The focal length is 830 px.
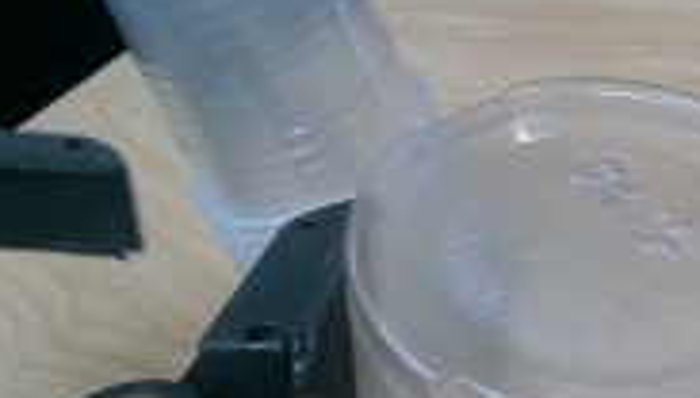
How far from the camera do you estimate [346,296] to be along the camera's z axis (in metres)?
0.09

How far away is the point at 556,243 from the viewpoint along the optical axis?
8.8 centimetres

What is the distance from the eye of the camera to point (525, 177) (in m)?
0.10

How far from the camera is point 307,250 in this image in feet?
0.31

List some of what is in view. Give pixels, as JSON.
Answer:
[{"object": "single upturned clear cup", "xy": [583, 346]}]

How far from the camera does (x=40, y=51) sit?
4.173 ft

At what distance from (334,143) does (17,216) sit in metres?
0.07

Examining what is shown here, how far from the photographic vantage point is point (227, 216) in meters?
0.22

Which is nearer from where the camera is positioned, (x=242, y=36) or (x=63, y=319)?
(x=242, y=36)

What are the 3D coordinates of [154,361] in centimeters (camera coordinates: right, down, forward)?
(-7.2, 6.2, 32.8)

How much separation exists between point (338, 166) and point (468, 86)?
205 mm

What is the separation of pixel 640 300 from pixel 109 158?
11.8 cm

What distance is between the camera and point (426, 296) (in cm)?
8.5

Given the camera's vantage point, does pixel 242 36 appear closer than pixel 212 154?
Yes

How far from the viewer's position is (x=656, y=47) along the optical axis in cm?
36.3

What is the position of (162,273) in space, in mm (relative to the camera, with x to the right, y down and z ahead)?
(-77, 32, 369)

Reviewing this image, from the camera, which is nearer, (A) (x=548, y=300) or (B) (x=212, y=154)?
(A) (x=548, y=300)

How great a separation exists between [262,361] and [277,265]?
0.02 meters
